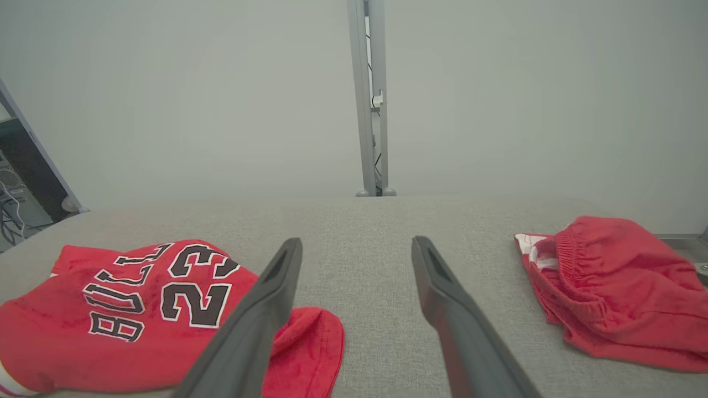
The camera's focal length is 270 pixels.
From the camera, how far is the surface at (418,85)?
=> 63.9 centimeters.
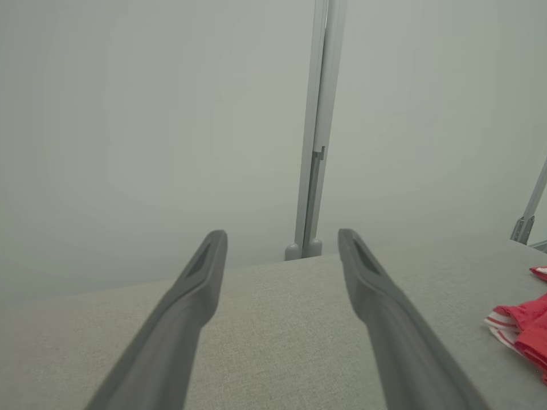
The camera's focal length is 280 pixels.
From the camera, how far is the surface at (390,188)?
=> 81.4 centimeters.
